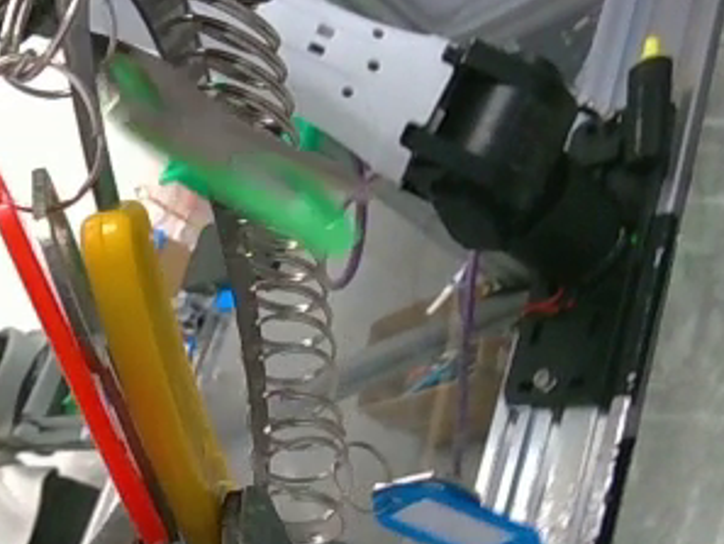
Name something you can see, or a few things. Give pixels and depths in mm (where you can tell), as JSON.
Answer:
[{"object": "blue tag", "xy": [447, 520]}, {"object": "yellow tag", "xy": [154, 374], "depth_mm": 114}, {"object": "red tag", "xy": [62, 350]}, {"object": "coil", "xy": [288, 374]}]

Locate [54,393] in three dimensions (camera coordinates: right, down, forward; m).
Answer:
(-0.357, 0.140, 1.076)

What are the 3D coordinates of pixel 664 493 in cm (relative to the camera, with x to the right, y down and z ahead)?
(14.4, 10.7, 47.2)

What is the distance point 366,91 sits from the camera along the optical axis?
1.615ft

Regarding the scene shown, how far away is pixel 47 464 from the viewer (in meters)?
1.09

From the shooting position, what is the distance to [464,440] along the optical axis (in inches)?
24.25

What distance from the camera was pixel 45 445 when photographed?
1066mm

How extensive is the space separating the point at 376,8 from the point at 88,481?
0.60 meters

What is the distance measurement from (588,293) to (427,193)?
118 mm

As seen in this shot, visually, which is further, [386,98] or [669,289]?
[669,289]

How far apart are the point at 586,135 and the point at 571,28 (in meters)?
0.18

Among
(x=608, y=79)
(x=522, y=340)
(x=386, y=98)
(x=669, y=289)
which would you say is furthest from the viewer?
(x=608, y=79)

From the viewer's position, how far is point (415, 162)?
1.623ft

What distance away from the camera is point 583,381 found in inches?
21.02

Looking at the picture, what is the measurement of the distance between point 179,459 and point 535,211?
417 mm

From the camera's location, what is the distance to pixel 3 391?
1.08m

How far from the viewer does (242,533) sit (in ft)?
0.37
